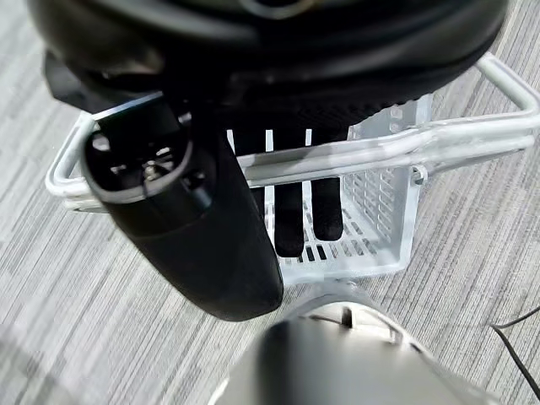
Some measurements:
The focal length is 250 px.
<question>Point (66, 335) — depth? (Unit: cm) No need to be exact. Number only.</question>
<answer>67</answer>
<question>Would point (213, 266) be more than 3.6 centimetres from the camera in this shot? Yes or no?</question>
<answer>yes</answer>
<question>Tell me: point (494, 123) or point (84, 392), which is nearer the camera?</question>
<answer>point (494, 123)</answer>
